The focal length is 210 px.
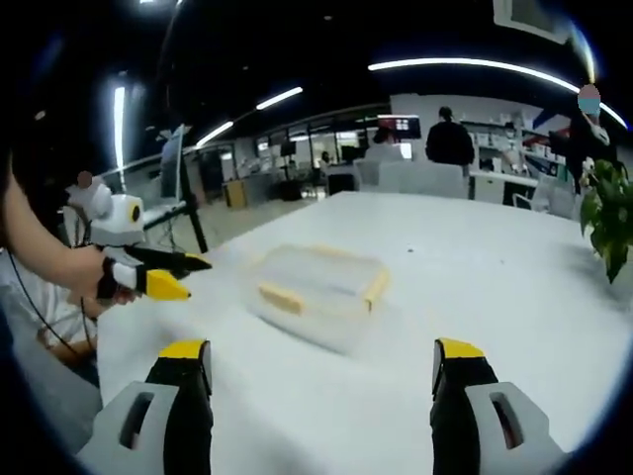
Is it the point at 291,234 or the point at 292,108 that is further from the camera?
the point at 292,108

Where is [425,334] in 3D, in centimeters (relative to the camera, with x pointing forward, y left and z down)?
(21.8, -13.0, 11.4)

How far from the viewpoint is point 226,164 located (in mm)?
4751

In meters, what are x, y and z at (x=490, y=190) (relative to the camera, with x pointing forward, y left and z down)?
(1.905, -2.099, -0.649)

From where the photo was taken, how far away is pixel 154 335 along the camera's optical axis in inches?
9.46

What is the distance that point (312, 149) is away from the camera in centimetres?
487.4

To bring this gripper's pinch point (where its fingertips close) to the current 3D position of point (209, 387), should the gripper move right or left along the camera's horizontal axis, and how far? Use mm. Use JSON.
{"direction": "left", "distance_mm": 65}

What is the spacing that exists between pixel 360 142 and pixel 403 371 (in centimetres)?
522.3

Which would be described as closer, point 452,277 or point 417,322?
point 417,322

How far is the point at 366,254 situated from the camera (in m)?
0.432

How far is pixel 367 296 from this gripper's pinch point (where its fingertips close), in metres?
0.082

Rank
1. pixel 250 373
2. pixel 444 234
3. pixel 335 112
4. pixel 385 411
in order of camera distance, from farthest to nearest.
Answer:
pixel 335 112 > pixel 444 234 > pixel 250 373 > pixel 385 411

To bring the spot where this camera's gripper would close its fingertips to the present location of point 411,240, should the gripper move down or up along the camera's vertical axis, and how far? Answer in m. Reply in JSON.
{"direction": "up", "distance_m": 0.060}

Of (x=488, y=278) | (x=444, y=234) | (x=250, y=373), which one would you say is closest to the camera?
(x=250, y=373)

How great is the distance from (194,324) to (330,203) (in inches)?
29.32

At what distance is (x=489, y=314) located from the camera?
0.214 meters

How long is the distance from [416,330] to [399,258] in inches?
7.53

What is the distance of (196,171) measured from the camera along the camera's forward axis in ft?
14.061

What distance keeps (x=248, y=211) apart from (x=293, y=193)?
3.613 feet

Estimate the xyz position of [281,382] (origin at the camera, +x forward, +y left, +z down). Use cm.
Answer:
(18.6, 4.2, 15.0)

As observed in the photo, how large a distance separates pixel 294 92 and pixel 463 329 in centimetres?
478.2

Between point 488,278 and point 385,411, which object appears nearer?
point 385,411

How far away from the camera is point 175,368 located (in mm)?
62

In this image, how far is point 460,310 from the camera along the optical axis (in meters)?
0.239

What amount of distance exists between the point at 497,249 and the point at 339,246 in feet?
1.270

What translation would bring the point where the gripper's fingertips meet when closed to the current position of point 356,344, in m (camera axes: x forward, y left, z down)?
(0.098, -0.031, 0.066)

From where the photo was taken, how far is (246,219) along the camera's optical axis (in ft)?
12.042
